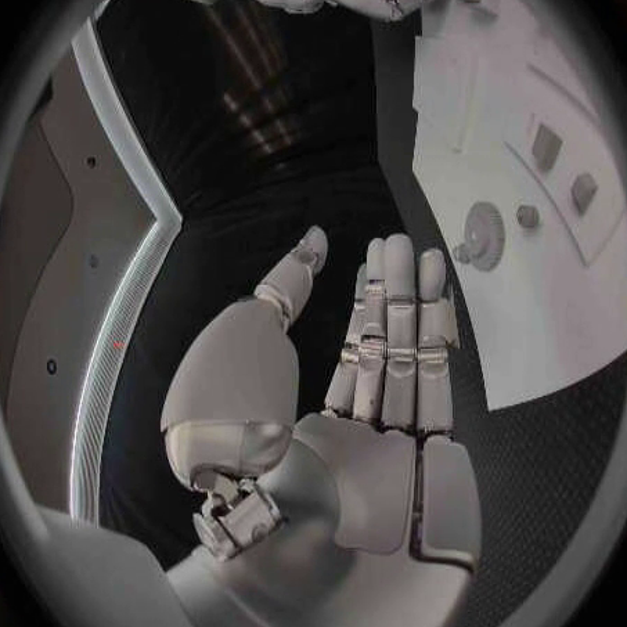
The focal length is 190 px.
Comparing point (324, 327) with point (195, 216), the nearer to the camera is point (324, 327).
In this image, the depth of point (249, 130) is roughly 0.906 m.
Along the viewing axis, point (294, 186) lies beyond point (348, 98) by 0.382 m.
The estimated depth of point (363, 222) from the camera is 0.865 m.
Point (244, 274) has a depth from the camera of 0.917 m.
